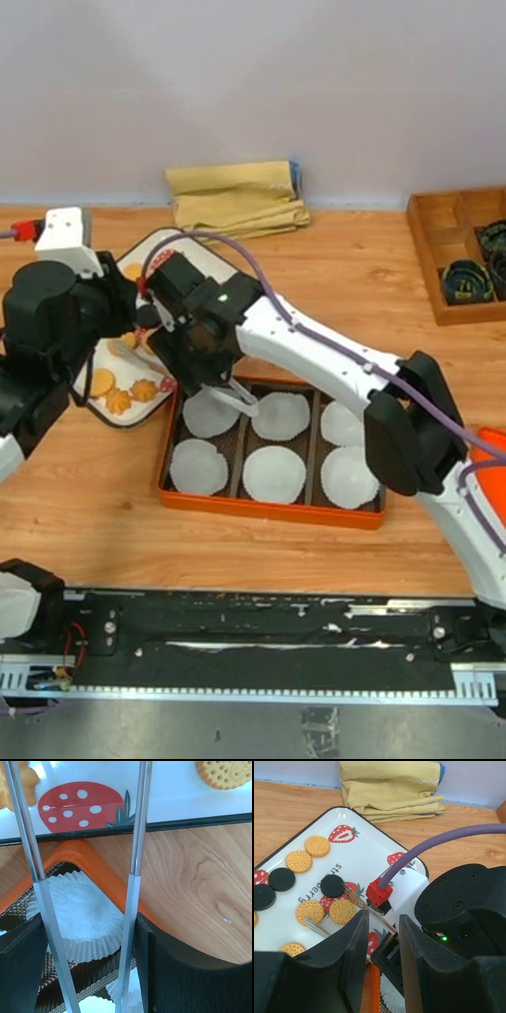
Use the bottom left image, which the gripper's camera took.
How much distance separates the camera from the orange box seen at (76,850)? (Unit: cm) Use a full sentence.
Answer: Relative to the camera, the orange box seen at (76,850) sits at a depth of 15.2 cm.
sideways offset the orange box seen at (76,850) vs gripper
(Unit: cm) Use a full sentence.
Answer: The off-center distance of the orange box seen at (76,850) from the gripper centerline is 1.0 cm left.
